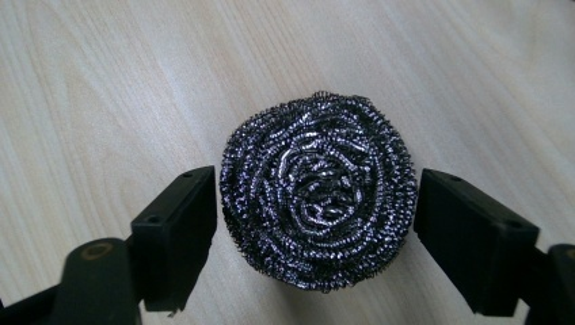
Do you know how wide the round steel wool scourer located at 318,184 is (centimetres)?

5.5 cm.

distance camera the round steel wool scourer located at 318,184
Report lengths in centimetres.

7.8 cm.

